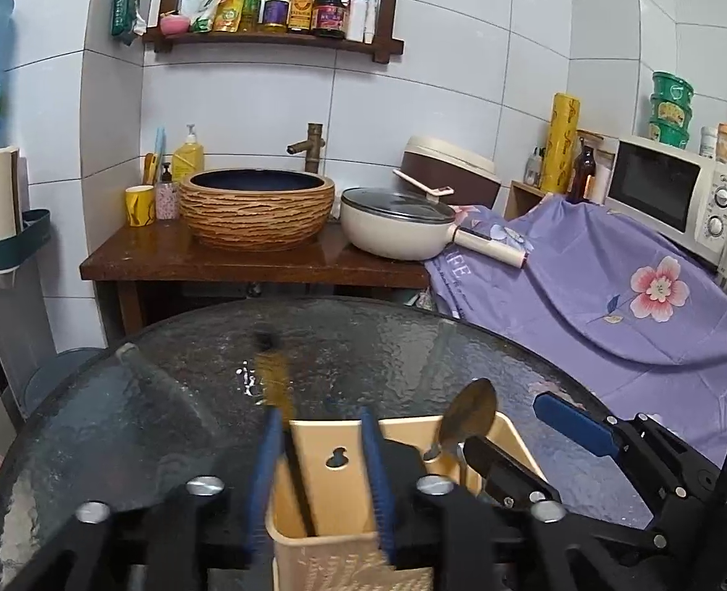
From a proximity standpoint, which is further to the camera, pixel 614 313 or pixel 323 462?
pixel 614 313

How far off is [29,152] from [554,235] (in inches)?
54.22

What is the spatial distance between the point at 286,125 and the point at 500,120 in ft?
2.42

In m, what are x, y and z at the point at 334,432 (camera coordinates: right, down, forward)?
(-0.015, 0.074, 0.195)

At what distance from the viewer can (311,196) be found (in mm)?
794

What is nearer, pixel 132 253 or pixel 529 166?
pixel 132 253

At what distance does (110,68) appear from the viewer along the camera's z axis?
0.65m

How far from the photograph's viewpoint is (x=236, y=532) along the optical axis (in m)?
0.06

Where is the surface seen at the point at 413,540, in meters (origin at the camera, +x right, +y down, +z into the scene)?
(0.011, 0.048, 0.064)

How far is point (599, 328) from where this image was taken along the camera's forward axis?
0.74 m

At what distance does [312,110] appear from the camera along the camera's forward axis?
105.4 cm

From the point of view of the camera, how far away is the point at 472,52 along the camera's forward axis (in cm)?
105.9

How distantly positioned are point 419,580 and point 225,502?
0.19 meters

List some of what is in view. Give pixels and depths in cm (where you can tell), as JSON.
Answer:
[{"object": "chopstick", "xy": [275, 389]}, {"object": "beige caddy", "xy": [354, 581], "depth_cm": 16.3}]

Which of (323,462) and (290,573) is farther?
(323,462)

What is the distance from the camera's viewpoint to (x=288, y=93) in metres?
1.01

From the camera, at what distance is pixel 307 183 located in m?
0.99

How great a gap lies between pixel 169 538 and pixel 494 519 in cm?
6.6
